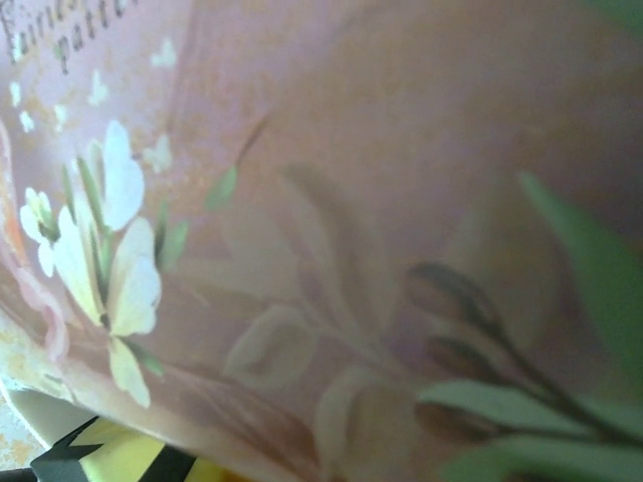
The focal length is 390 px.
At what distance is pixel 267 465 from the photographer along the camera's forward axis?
58 millimetres

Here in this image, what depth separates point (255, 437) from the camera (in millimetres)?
59

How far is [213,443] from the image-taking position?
0.059 meters

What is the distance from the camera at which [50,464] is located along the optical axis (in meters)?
0.103

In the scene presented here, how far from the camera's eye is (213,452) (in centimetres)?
5.8

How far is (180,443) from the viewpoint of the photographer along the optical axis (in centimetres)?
6.1

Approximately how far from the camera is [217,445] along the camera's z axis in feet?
0.193
